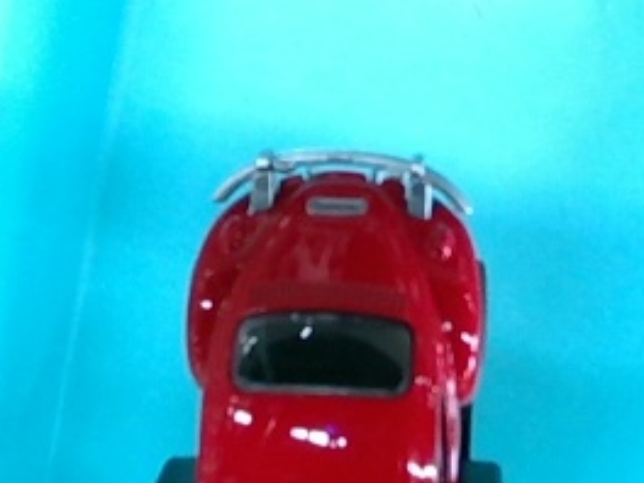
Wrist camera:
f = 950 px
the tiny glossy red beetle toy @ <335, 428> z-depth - 13.1 cm
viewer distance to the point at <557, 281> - 31.7 cm
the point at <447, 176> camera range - 30.9 cm
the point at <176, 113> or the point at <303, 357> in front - the point at <303, 357>
